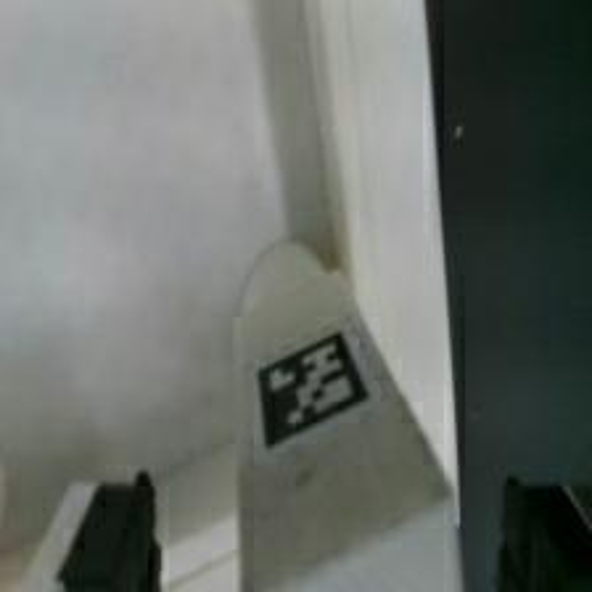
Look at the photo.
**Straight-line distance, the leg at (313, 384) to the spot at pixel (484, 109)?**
100 mm

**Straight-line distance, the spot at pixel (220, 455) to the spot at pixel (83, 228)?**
61 mm

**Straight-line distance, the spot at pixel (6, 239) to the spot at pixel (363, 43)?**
112 mm

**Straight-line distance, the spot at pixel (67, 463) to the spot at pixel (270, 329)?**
85 mm

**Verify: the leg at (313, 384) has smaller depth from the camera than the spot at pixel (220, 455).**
yes

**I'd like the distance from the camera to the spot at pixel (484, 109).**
148 mm

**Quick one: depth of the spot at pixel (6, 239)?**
129 mm

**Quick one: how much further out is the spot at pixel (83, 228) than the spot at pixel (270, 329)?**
24 mm

